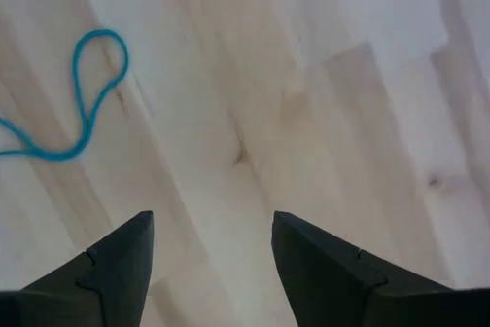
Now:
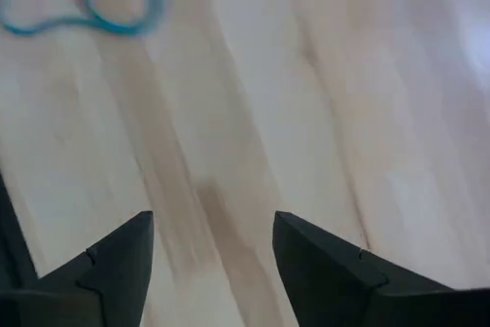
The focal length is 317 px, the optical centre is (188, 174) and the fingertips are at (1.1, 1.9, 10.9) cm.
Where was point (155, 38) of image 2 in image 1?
[91, 157]
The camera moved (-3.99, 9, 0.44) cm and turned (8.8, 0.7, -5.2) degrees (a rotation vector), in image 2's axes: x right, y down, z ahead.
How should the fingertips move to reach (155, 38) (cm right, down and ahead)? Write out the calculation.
Same point in image 1: (91, 157)
Lens distortion: small
Corrected for the turn = (91, 157) rotated by (-8.8, -0.7, 5.2) degrees = (86, 197)
Parallax in y = 197 - 38 = 159 px
Pixels from centre = 197 - 174 = 23 px
Depth = (focal length · move down - pixels from centre · move ahead) / parallax = (317 · 9 - 23 · 0.44) / 159 = (2853 - 10.12) / 159 = 2842.88 / 159 = 17.9 cm
Right of the camera = (x - centre x) · depth / focal length = (155 - 188) · 17.9 / 317 = -1.9 cm
Down from the camera = (y - centre y) · depth / focal length = (38 - 174) · 17.9 / 317 = -7.7 cm
From the fingertips = (right, down, depth) - fingertips = (-1.9, -7.7, 17.9) - (1.1, 1.9, 10.9) = (-3.0, -9.6, 7.0) cm
If I closed now, would that point be between the fingertips? no
